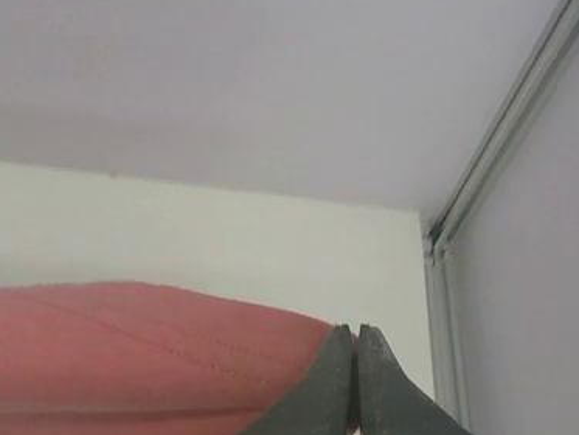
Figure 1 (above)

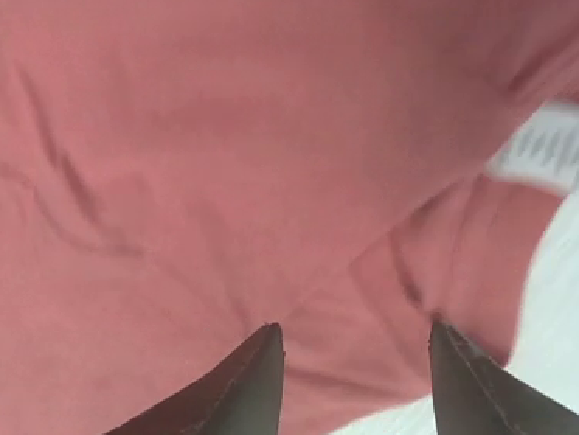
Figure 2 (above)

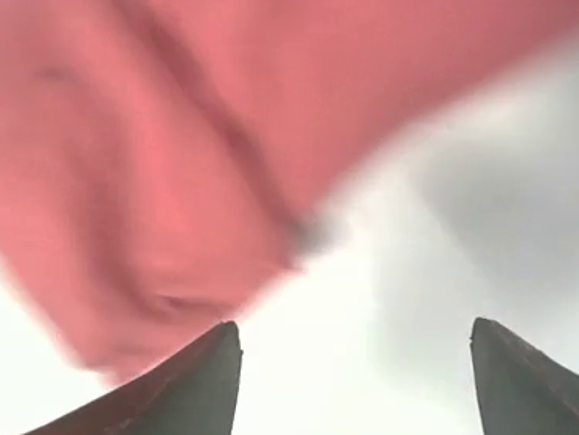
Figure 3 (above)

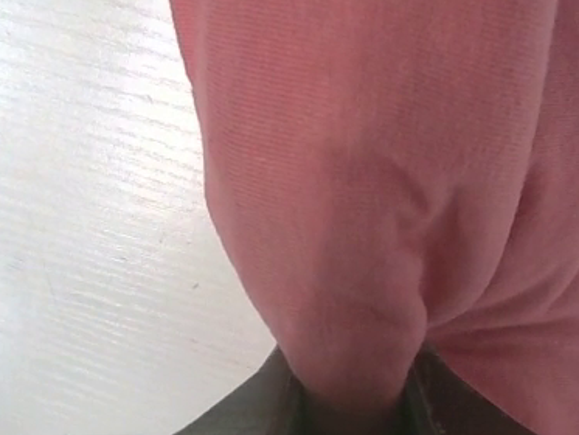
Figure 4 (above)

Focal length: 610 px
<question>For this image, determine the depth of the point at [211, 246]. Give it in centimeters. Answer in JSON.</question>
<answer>{"answer_cm": 18.2}</answer>
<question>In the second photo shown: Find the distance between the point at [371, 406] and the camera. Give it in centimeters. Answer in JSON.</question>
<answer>{"answer_cm": 26.6}</answer>
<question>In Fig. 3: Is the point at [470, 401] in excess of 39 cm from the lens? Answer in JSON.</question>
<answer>{"answer": false}</answer>
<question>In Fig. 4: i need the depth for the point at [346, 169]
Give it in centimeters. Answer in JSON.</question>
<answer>{"answer_cm": 8.9}</answer>
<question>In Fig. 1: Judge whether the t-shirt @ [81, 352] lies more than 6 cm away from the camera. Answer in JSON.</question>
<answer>{"answer": true}</answer>
